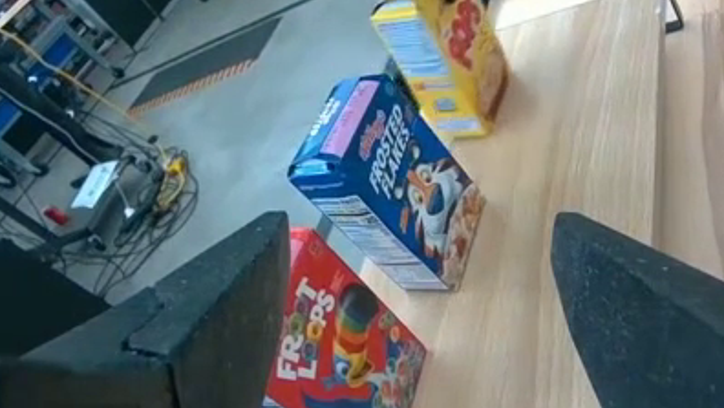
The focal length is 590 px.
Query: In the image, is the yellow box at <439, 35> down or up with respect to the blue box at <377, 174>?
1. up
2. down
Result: 1. up
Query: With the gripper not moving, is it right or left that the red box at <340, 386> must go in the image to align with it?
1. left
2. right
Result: 2. right
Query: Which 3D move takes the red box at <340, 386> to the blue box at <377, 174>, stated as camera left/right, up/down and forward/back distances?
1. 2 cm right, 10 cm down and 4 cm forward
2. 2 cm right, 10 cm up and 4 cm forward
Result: 2. 2 cm right, 10 cm up and 4 cm forward
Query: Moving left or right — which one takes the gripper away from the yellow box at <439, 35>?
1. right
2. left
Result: 2. left
